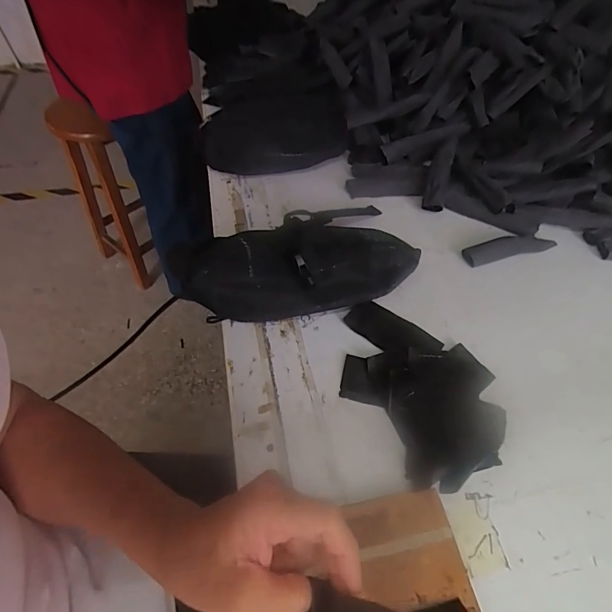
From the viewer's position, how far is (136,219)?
1613mm

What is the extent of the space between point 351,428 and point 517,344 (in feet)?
0.777

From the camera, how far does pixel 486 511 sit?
14.58 inches

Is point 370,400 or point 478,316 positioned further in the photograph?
point 478,316

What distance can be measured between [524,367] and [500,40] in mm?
554

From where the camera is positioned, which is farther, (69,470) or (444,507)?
(444,507)

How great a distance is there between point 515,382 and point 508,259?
0.197 meters

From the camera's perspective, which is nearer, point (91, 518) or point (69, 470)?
point (91, 518)

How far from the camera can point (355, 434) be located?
412 mm

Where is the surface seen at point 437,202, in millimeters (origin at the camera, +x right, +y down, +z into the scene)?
(208, -163, 616)

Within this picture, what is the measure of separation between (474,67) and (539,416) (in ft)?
1.759

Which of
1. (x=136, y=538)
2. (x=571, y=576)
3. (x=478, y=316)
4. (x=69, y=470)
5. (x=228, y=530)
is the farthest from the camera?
(x=478, y=316)

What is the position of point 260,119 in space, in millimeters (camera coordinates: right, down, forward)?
(-86, -347, 730)

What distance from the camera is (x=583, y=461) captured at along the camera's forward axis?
0.401 m

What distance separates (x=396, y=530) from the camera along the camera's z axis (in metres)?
0.348

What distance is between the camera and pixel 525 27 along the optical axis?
0.634 meters

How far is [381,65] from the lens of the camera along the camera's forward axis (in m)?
0.724

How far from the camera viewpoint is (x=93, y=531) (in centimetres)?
24.2

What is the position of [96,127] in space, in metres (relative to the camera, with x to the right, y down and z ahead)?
(-0.566, -0.484, 1.058)

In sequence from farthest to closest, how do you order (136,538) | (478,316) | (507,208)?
1. (507,208)
2. (478,316)
3. (136,538)

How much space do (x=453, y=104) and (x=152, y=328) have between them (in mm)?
1161

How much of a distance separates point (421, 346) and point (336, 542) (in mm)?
302

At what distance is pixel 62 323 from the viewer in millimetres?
1457
